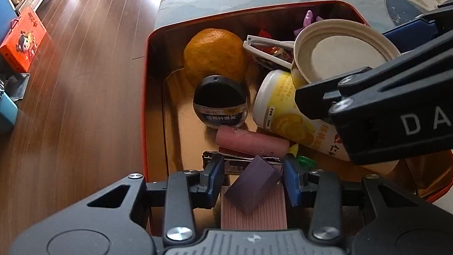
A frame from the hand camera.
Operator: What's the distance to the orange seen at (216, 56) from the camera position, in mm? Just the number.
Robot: 178
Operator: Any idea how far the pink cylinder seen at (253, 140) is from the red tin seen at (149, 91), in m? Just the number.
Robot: 0.080
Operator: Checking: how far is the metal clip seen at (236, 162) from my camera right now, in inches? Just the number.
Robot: 6.6
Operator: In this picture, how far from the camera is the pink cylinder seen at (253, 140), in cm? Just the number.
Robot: 17.3
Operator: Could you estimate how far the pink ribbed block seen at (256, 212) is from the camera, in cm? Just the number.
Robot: 15.1
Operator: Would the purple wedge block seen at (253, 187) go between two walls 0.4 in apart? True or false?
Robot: False.
